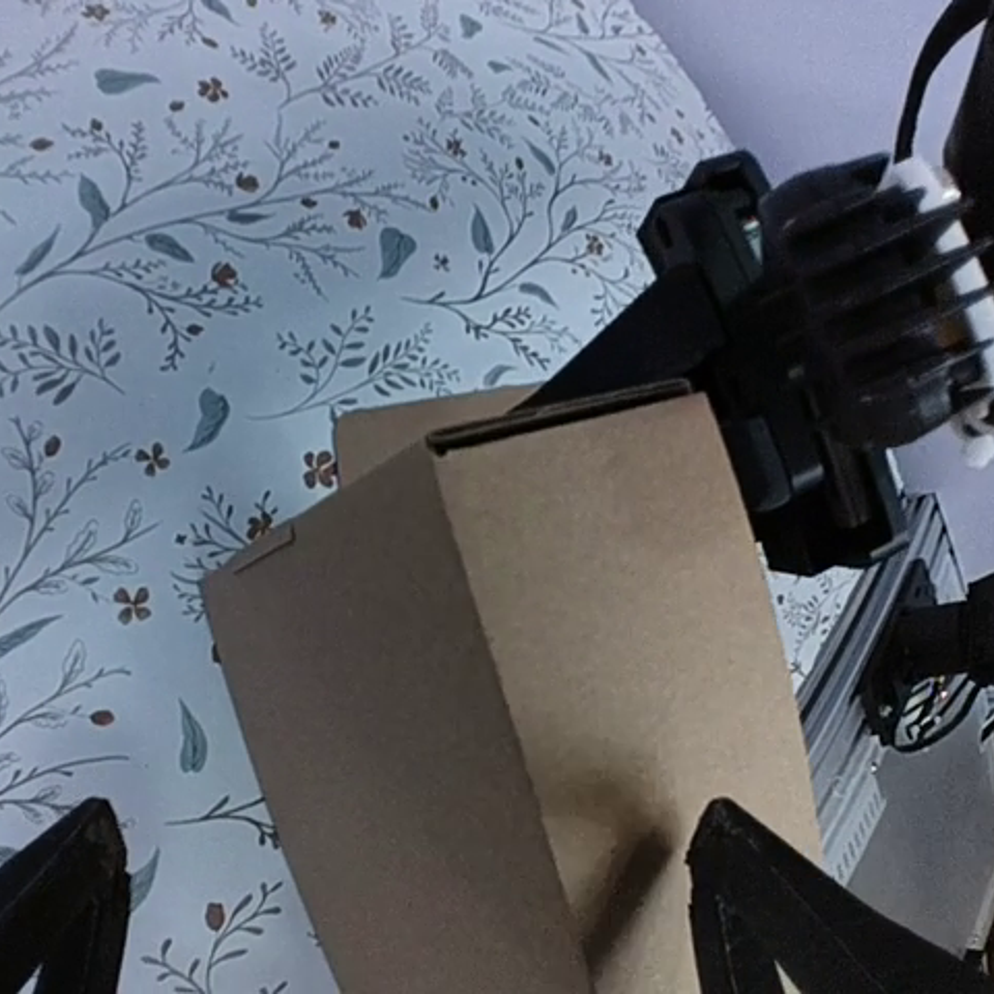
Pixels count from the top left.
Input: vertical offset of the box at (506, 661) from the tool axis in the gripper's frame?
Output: up 2.6 cm
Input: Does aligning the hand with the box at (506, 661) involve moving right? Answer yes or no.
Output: yes
